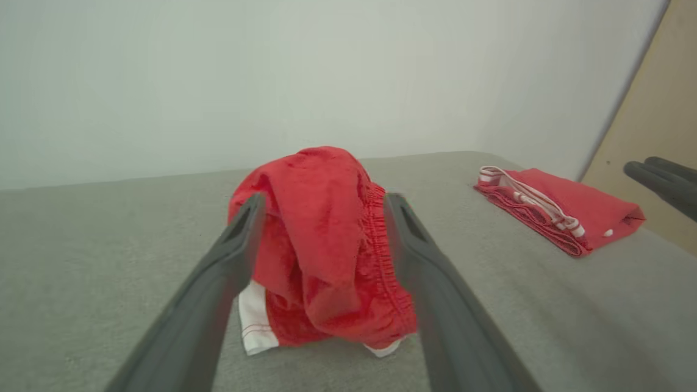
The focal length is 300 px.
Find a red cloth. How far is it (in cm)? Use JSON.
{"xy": [338, 297], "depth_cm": 17.2}
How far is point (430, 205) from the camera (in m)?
0.390
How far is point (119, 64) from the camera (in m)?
0.461
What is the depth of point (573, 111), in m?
0.992
